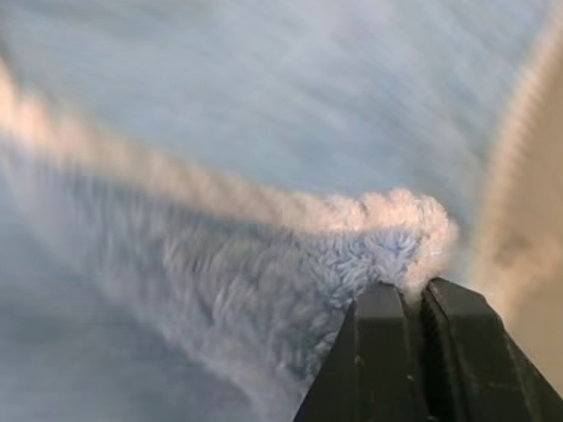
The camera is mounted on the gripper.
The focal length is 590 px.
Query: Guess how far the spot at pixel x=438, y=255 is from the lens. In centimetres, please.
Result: around 9.6 cm
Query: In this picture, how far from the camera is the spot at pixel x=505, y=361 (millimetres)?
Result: around 69 mm
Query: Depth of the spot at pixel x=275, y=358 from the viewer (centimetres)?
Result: around 10.2 cm
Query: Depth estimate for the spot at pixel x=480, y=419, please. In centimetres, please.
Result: around 6.2 cm
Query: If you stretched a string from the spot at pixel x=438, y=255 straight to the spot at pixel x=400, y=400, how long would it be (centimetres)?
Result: around 3.7 cm
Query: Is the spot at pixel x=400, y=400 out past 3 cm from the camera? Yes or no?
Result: yes
